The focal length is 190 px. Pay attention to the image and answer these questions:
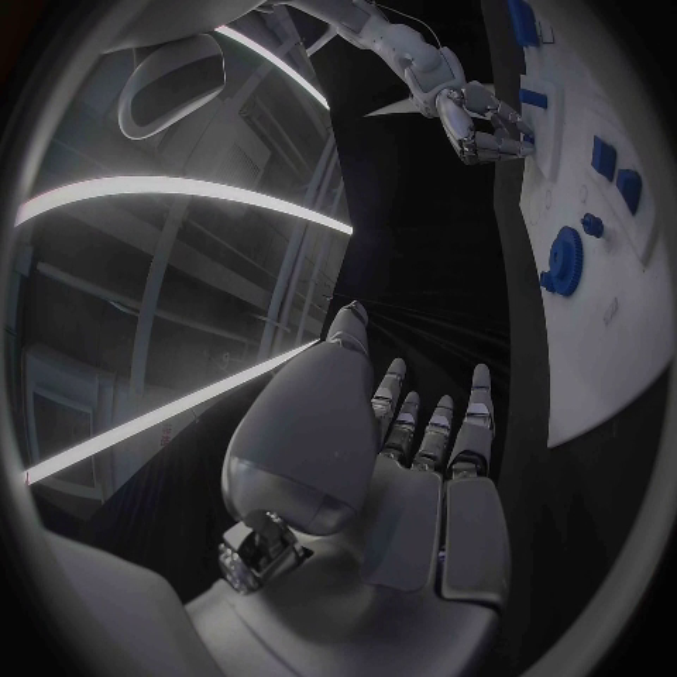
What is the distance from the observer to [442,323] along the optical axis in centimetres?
107.9

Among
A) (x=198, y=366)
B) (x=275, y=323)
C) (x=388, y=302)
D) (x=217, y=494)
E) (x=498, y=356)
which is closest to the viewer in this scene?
(x=217, y=494)

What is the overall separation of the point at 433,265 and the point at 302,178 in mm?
2117

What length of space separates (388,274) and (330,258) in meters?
2.060

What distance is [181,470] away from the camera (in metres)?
0.541

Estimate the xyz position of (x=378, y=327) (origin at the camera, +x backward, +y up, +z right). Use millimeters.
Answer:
(-1264, 66, 253)

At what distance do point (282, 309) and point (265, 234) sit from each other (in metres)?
0.905

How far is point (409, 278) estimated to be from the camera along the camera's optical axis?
1.291 m

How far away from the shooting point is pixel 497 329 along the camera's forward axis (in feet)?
2.889

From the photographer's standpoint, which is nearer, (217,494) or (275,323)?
(217,494)

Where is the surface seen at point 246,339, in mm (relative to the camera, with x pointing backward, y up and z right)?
(-2382, 11, -1262)

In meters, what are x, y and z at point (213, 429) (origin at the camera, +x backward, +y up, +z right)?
(-0.725, -0.325, -0.577)

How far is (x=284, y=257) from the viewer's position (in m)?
2.542

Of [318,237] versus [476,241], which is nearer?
[476,241]

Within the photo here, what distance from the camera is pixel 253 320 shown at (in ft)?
7.789

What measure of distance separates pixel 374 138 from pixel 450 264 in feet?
2.875

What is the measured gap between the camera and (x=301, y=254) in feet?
8.954

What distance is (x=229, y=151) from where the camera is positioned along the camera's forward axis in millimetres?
1456

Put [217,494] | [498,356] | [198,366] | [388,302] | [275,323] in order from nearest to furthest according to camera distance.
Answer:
[217,494]
[498,356]
[388,302]
[198,366]
[275,323]

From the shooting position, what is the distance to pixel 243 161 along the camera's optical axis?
1630 millimetres

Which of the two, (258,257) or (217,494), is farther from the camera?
(258,257)

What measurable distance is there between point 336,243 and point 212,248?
205.0cm

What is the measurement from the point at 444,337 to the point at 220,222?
7.540 ft
